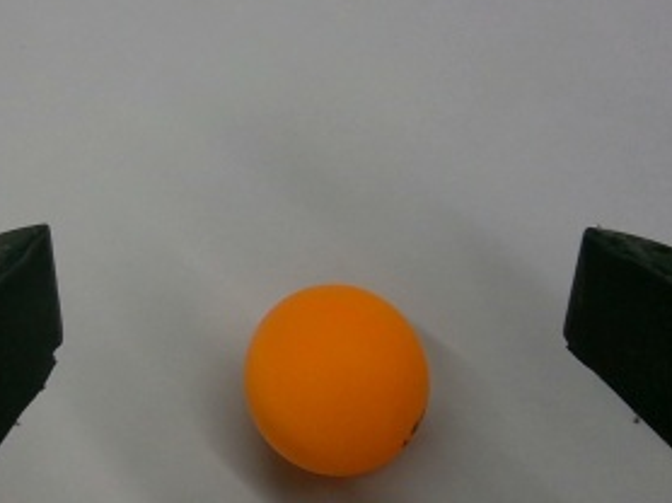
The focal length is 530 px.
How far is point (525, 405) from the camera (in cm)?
13.0
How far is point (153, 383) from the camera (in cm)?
13.8
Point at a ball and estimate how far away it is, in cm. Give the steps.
Pixel: (337, 380)
Edges: (245, 380), (429, 380)
Apparent size = 429 - 245 = 184 px
True size ~ 3.8 cm
Depth = focal length * true size / apparent size = 530 * 3.8 / 184 = 10.9 cm
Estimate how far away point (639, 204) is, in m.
0.156
